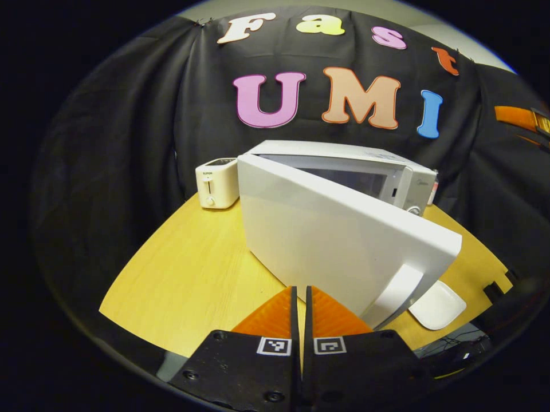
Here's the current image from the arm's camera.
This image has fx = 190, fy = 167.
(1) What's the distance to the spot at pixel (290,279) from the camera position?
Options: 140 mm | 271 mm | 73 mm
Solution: 271 mm
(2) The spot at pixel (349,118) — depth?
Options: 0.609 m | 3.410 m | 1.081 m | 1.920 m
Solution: 0.609 m
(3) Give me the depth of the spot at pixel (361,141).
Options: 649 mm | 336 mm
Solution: 649 mm
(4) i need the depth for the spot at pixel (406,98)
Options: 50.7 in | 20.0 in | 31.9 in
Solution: 20.0 in
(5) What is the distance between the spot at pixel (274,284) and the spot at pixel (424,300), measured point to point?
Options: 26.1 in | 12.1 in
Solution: 12.1 in
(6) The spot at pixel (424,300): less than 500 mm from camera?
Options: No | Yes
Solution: Yes
